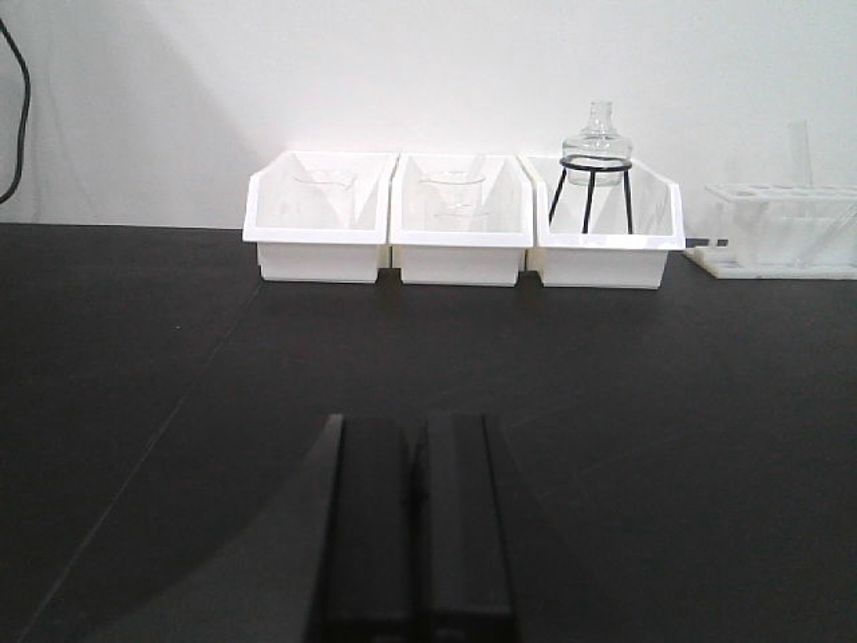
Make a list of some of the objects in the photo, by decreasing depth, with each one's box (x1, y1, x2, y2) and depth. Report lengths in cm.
clear plastic beaker: [420, 171, 487, 232]; 84.1 cm
clear plastic beaker: [289, 169, 356, 229]; 83.6 cm
white plastic bin: [242, 151, 398, 283]; 82.4 cm
white plastic bin: [688, 184, 857, 279]; 75.4 cm
clear glass bottle: [562, 102, 632, 186]; 71.6 cm
black metal tripod stand: [549, 154, 633, 234]; 70.8 cm
white plastic bin: [390, 154, 533, 285]; 70.0 cm
white plastic bin: [520, 157, 686, 289]; 69.7 cm

